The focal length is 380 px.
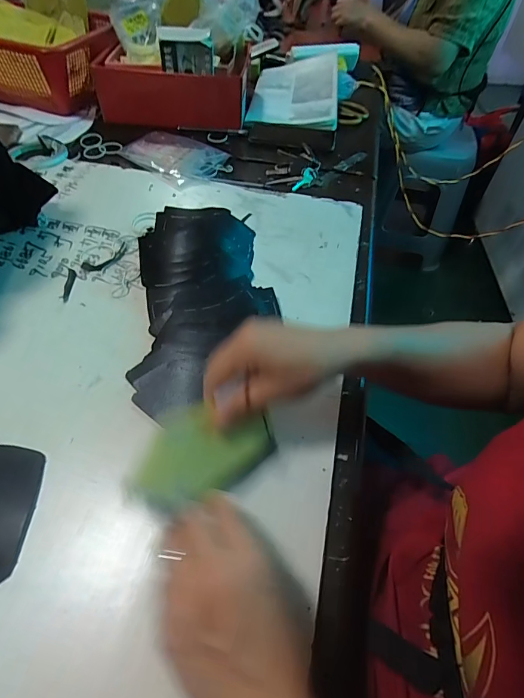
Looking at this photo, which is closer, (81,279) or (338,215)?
(81,279)

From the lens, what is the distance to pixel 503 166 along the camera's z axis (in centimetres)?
134.1

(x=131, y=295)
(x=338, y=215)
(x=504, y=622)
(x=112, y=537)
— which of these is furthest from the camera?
(x=338, y=215)

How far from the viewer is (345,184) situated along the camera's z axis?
66.0 cm

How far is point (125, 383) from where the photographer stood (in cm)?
40.1

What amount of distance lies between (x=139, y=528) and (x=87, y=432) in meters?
0.109

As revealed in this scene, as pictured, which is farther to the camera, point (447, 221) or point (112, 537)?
point (447, 221)

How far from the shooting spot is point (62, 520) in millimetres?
322

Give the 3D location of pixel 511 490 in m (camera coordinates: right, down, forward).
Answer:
(0.135, 0.077, 0.207)

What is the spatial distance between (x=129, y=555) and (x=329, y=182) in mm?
615

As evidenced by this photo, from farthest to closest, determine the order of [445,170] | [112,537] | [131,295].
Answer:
[445,170] > [131,295] > [112,537]

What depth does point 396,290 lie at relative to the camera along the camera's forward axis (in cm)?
148.8

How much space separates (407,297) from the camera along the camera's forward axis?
1488mm

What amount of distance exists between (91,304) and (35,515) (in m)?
0.243

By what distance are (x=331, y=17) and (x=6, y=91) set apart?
3.091 feet

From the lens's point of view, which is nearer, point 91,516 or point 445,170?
point 91,516

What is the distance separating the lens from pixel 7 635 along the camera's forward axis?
0.274 metres

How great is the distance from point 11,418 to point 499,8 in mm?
1405

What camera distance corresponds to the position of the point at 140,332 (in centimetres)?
44.5

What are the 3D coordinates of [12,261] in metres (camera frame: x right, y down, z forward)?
(-0.336, -0.118, 0.512)

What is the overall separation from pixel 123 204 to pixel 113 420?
375 mm

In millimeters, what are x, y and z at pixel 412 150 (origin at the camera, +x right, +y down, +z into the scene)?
(507, -670, 1282)

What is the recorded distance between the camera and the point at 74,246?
0.534 metres
